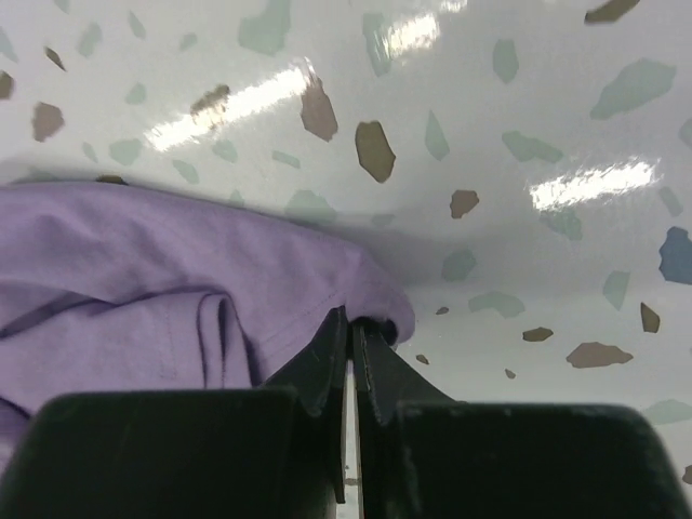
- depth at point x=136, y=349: 18 cm
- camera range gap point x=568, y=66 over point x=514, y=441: 9 cm
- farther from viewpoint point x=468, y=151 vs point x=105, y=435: point x=468, y=151
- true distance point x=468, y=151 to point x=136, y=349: 16 cm
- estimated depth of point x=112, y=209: 17 cm
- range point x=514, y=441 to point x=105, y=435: 3 cm
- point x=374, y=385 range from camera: 8 cm
